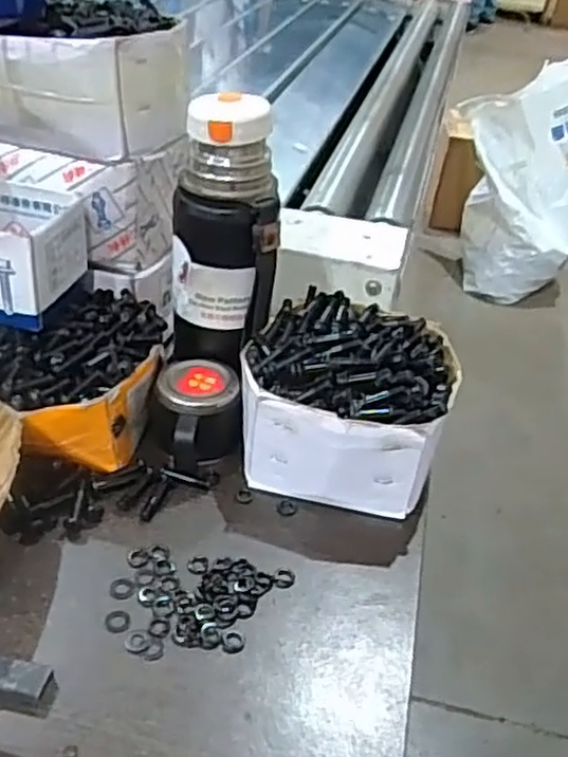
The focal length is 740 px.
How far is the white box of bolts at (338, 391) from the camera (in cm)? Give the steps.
Opposite edges: (342, 293), (344, 511)
Physical size ~ 16.2 cm
Apparent size = sqrt((344 - 342)**2 + (511 - 293)**2) = 218 px
Depth = focal length * physical size / apparent size = 740 * 16.2 / 218 = 55.0 cm
